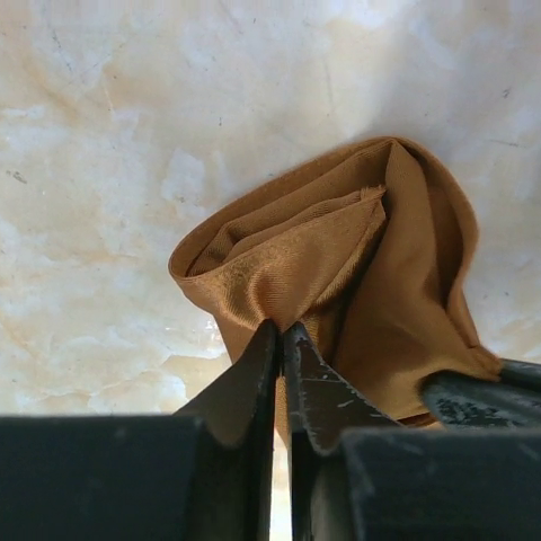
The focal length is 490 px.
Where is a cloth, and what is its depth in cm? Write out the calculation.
Pixel: (335, 253)
Opposite edges: (280, 177), (419, 389)
Size in pixels = sqrt((419 - 280)^2 + (389 - 177)^2) = 254 px
True size: about 7.9 cm
Distance from the camera = focal length * true size / size in pixels = 490 * 7.9 / 254 = 15.2 cm
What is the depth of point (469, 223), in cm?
15.3
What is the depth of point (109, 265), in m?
0.171
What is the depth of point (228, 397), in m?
0.087
